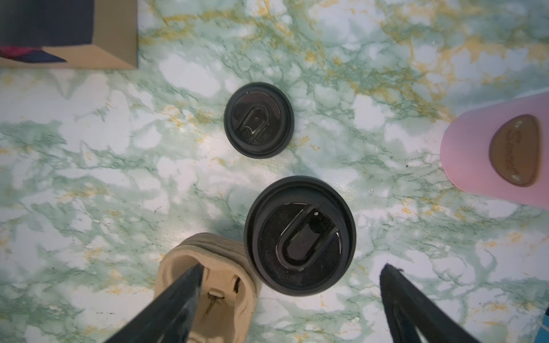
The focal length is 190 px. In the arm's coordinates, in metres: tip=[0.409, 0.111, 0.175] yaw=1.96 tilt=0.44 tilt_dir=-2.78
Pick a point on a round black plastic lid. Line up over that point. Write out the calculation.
Round black plastic lid: at (300, 234)
Spot straight below the gripper: (285, 243)
Offset right in the picture ~ 0.010 m
Offset up in the picture ~ 0.007 m
Picture right, in the arm's axes = (cos(yaw), sin(yaw)) = (cos(1.96), sin(1.96)) = (-0.379, 0.925)
Picture up, in the arm's axes = (-sin(yaw), cos(yaw)) = (-0.925, -0.379)
Move = offset right * picture right + offset up * picture up = 0.010 * (-0.379, 0.925) + 0.007 * (-0.925, -0.379) = (-0.010, 0.007) m
Target = tip + move = (0.409, 0.111) + (-0.010, 0.007) = (0.399, 0.118) m
Length of the move = sqrt((-0.010)**2 + 0.007**2) = 0.012 m
Already lined up (within 0.02 m)? 0.012 < 0.02, so yes
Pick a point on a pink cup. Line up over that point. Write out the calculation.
Pink cup: at (463, 148)
Spot straight below the gripper: (285, 243)
Offset right in the picture ~ 0.206 m
Offset up in the picture ~ 0.071 m
Picture right, in the arm's axes = (cos(yaw), sin(yaw)) = (cos(1.96), sin(1.96)) = (-0.379, 0.925)
Picture up, in the arm's axes = (-sin(yaw), cos(yaw)) = (-0.925, -0.379)
Move = offset right * picture right + offset up * picture up = 0.206 * (-0.379, 0.925) + 0.071 * (-0.925, -0.379) = (-0.144, 0.164) m
Target = tip + move = (0.409, 0.111) + (-0.144, 0.164) = (0.265, 0.275) m
Length of the move = sqrt((-0.144)**2 + 0.164**2) = 0.218 m
Already lined up (within 0.02 m)? 0.218 >= 0.02, so no
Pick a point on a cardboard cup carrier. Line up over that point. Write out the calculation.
Cardboard cup carrier: at (219, 252)
Spot straight below the gripper: (285, 243)
Offset right in the picture ~ -0.066 m
Offset up in the picture ~ -0.032 m
Picture right, in the arm's axes = (cos(yaw), sin(yaw)) = (cos(1.96), sin(1.96)) = (-0.379, 0.925)
Picture up, in the arm's axes = (-sin(yaw), cos(yaw)) = (-0.925, -0.379)
Move = offset right * picture right + offset up * picture up = -0.066 * (-0.379, 0.925) + (-0.032) * (-0.925, -0.379) = (0.055, -0.049) m
Target = tip + move = (0.409, 0.111) + (0.055, -0.049) = (0.464, 0.062) m
Length of the move = sqrt(0.055**2 + (-0.049)**2) = 0.074 m
Already lined up (within 0.02 m)? 0.074 >= 0.02, so no
